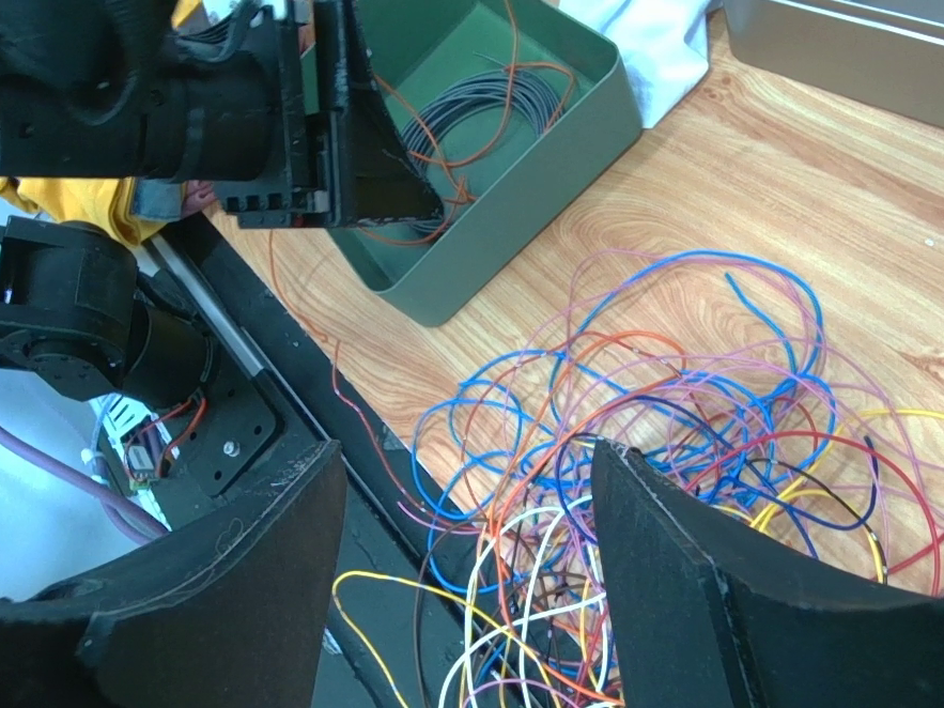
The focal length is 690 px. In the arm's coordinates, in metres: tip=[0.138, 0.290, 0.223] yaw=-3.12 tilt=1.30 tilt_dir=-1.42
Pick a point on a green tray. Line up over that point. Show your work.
Green tray: pixel (435, 39)
Going straight down, the gripper lands at: (654, 573)
Gap right in the picture ≈ -0.114 m
Gap up in the picture ≈ 0.381 m
Picture right, in the arm's axes = (cos(yaw), sin(yaw)) = (cos(-3.12), sin(-3.12)) = (-1.000, -0.022)
Picture up, in the arm's axes = (-sin(yaw), cos(yaw)) = (0.022, -1.000)
Move = gap right · picture right + gap up · picture up = -0.114 · (-1.000, -0.022) + 0.381 · (0.022, -1.000) = (0.122, -0.378) m
New position = tip + move = (0.138, 0.290) + (0.122, -0.378) = (0.260, -0.088) m
Length of the move = √(0.122² + (-0.378)²) = 0.397 m
Lined up already (within 0.02 m)? 0.397 ≥ 0.02, so no
